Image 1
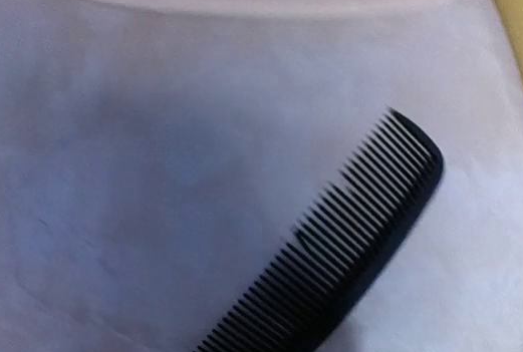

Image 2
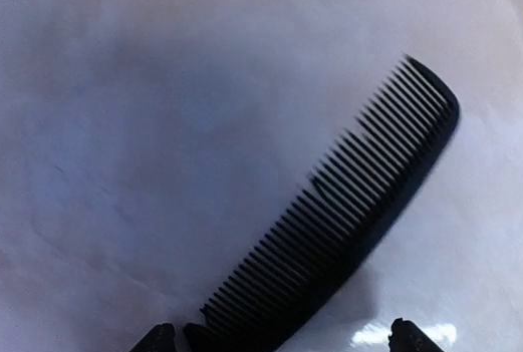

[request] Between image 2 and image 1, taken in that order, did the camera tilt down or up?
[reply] up
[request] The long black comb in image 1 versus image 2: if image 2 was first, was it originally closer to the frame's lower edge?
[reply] no
